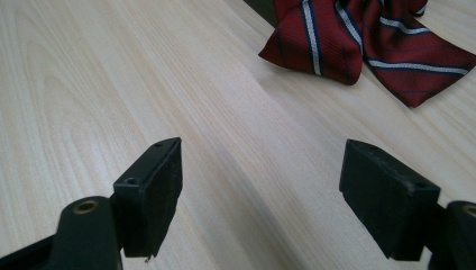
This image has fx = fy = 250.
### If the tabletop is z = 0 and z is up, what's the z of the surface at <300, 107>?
0.0 inches.

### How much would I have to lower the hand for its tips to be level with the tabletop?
1.5 inches.

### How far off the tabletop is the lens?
5.7 inches.

